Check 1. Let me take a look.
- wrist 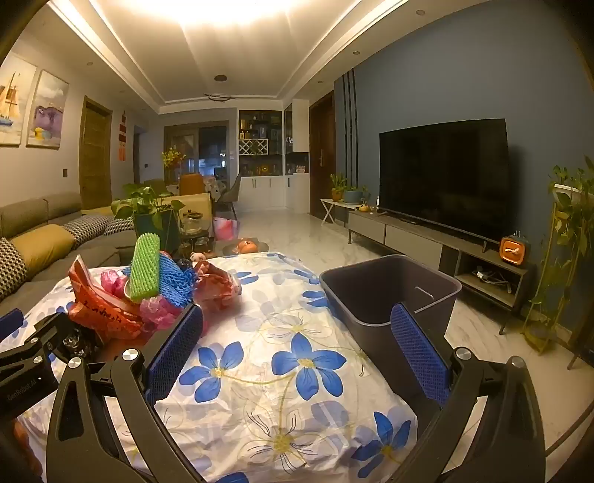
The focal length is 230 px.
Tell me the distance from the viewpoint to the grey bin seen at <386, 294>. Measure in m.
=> 0.53
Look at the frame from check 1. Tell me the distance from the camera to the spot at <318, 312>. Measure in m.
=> 0.38
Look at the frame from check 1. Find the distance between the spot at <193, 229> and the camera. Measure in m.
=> 1.16
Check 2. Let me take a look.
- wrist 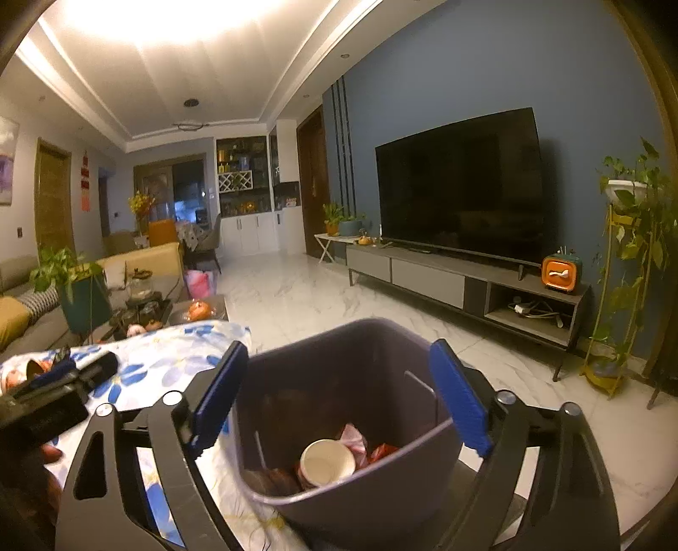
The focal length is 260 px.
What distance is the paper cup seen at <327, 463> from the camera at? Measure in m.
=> 0.28
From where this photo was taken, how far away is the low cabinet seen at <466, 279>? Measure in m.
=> 1.27
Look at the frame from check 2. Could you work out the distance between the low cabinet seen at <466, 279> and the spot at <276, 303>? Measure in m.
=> 1.57
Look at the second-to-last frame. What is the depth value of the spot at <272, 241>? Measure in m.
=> 2.84
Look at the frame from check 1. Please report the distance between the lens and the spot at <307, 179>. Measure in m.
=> 4.68
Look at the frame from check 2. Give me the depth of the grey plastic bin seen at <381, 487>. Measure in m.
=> 0.15
